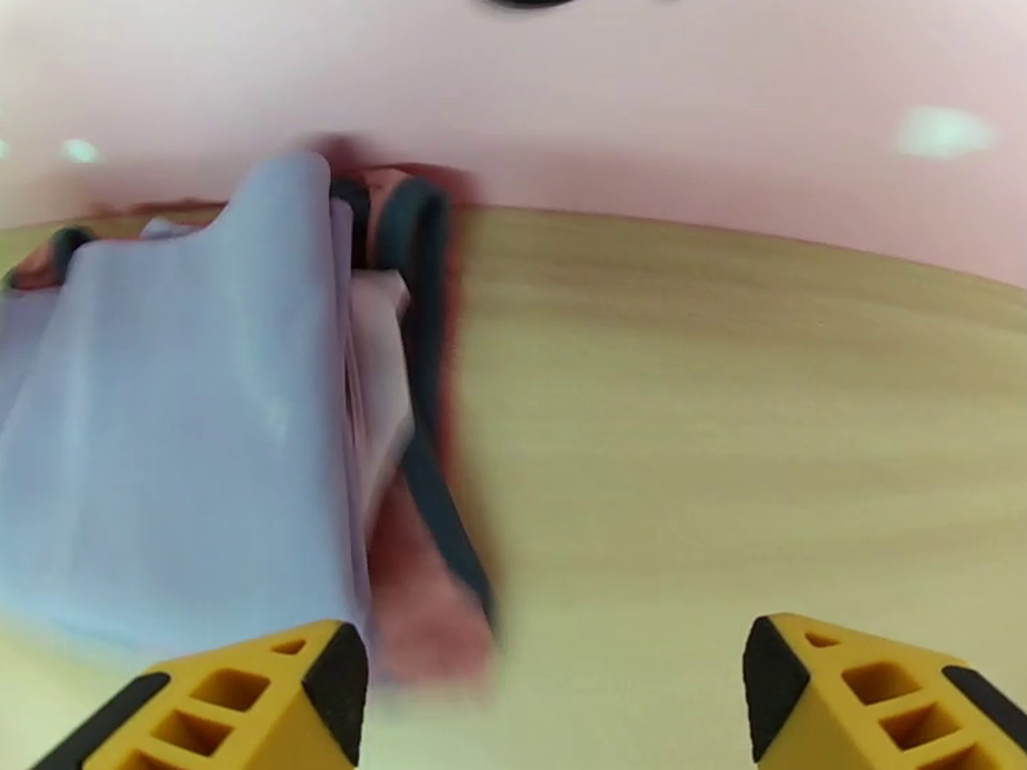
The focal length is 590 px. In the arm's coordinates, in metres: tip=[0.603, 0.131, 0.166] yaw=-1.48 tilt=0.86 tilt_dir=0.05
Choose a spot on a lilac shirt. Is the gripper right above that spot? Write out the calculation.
Lilac shirt: pixel (167, 415)
Going straight down, the gripper lands at: (534, 617)
Error right in the picture ~ -0.155 m
Error up in the picture ~ 0.069 m
Picture right, in the arm's axes = (cos(yaw), sin(yaw)) = (cos(-1.48), sin(-1.48)) = (0.091, -0.996)
Picture up, in the arm's axes = (-sin(yaw), cos(yaw)) = (0.996, 0.091)
Move = error right * picture right + error up * picture up = -0.155 * (0.091, -0.996) + 0.069 * (0.996, 0.091) = (0.055, 0.161) m
Goal = tip + move = (0.603, 0.131) + (0.055, 0.161) = (0.658, 0.292) m
Length of the move = sqrt(0.055**2 + 0.161**2) = 0.170 m
Lined up (within 0.02 m)? 0.170 >= 0.02, so no
